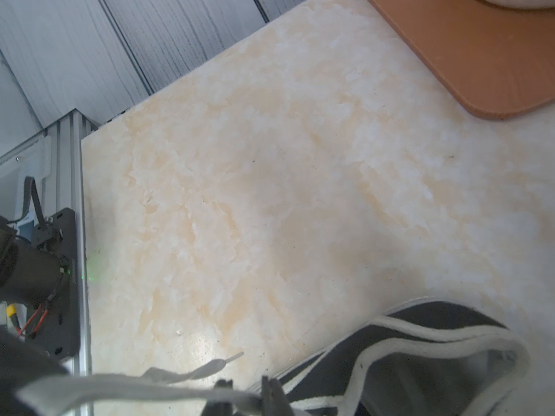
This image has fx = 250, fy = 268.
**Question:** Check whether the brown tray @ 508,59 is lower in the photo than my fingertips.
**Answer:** No.

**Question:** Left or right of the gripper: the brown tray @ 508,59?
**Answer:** The brown tray @ 508,59? right.

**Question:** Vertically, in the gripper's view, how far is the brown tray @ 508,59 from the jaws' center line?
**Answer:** I'd say 122 mm up.

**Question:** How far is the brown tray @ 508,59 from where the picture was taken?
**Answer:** 240 mm from the camera.

